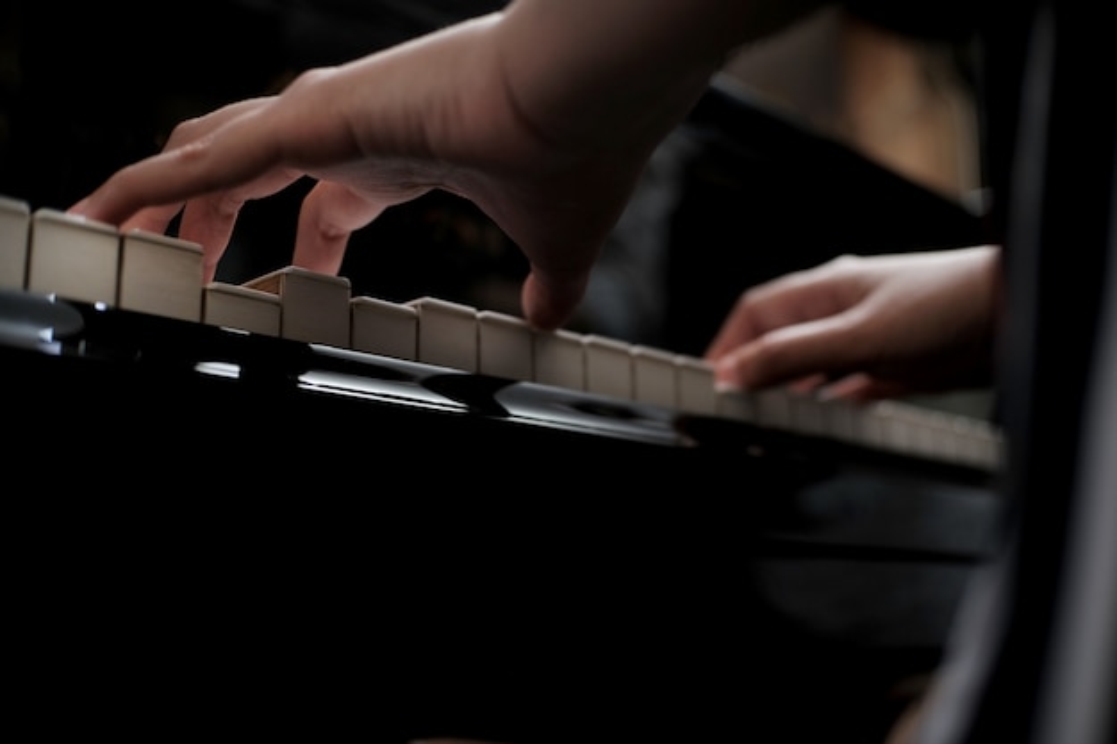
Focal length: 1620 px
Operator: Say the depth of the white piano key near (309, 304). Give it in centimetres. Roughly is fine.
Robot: 45 cm
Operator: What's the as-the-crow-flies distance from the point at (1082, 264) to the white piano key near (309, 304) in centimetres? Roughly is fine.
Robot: 21 cm
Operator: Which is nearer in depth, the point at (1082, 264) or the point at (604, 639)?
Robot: the point at (1082, 264)
